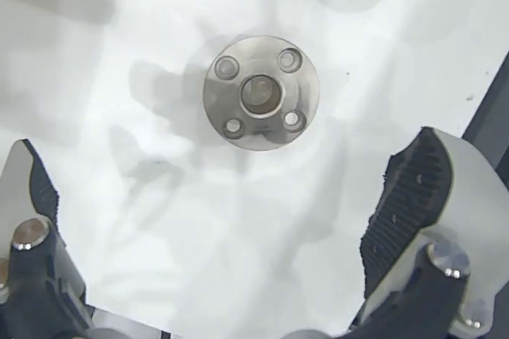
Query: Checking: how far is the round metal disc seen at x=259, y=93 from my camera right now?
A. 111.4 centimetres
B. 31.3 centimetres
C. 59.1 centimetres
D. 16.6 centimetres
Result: D
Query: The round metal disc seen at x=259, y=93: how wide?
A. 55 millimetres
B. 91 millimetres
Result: A
